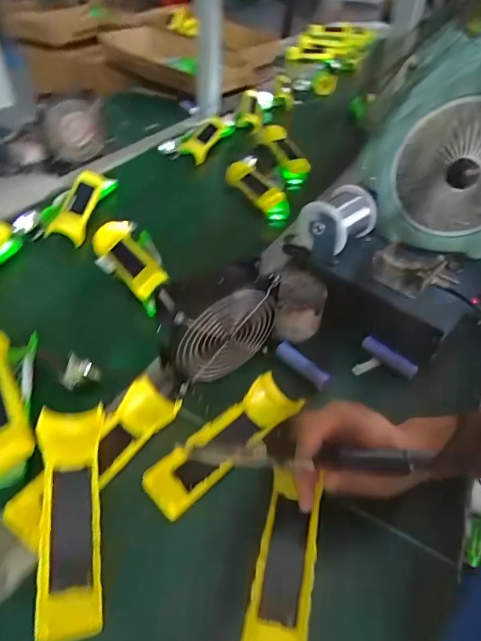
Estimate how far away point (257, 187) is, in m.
0.736
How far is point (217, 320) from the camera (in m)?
0.401
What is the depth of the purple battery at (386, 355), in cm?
48.2
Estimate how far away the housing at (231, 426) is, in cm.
38.7
